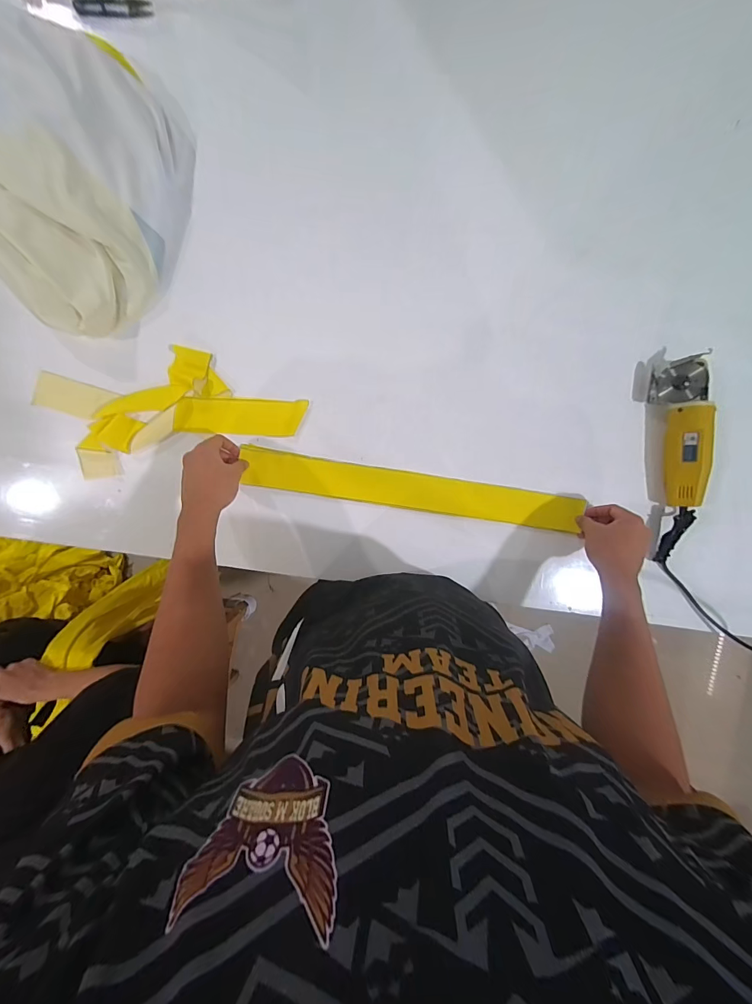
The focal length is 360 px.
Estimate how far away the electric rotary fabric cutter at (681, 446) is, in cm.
61.6
